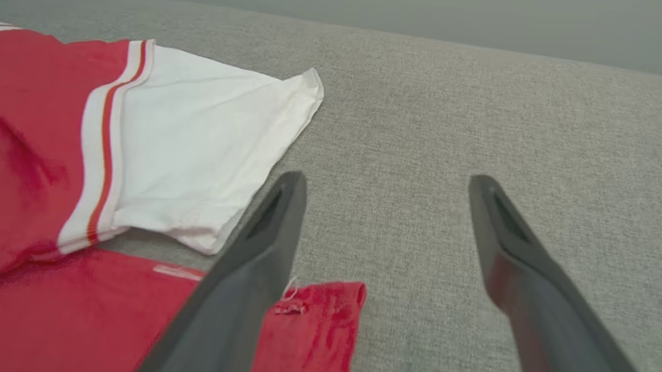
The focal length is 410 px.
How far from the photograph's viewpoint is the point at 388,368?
0.159 metres

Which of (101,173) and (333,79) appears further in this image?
(333,79)

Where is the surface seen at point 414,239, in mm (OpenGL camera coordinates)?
(39, -25, -193)

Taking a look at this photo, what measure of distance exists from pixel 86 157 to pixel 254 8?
44.7cm

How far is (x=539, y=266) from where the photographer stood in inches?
2.95

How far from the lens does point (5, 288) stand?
6.55 inches

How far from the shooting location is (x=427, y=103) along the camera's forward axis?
0.263m

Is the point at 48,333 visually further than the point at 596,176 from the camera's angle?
No

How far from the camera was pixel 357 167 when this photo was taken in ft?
0.728

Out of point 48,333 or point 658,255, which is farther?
point 658,255

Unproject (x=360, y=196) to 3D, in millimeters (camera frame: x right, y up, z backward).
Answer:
(15, -5, -210)

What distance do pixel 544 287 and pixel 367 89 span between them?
8.54 inches

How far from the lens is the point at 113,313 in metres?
0.166

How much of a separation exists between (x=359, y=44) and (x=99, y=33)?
0.644ft

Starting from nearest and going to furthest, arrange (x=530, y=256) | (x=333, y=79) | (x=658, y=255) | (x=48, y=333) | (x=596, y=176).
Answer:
1. (x=530, y=256)
2. (x=48, y=333)
3. (x=658, y=255)
4. (x=596, y=176)
5. (x=333, y=79)

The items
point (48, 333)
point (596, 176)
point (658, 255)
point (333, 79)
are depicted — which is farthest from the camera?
point (333, 79)

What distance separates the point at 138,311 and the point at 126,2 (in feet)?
0.978

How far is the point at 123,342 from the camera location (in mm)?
160

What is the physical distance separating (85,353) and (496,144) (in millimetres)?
217

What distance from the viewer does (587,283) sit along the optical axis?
0.590ft

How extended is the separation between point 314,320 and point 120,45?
22.4cm

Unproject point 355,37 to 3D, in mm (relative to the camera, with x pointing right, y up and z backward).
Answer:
(20, 126, -339)

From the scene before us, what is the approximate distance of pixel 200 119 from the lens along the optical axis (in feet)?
0.775
